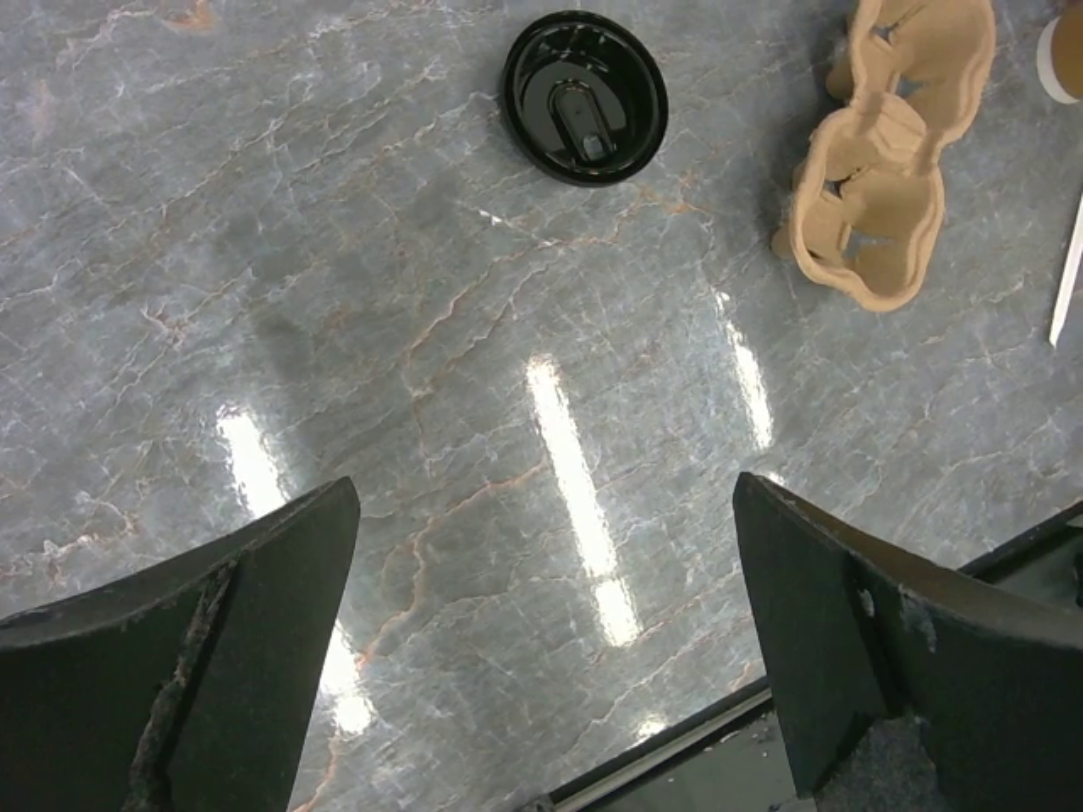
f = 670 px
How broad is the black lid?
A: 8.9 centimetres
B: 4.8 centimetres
A: 8.9 centimetres
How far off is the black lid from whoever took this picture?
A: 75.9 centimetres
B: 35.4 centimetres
B: 35.4 centimetres
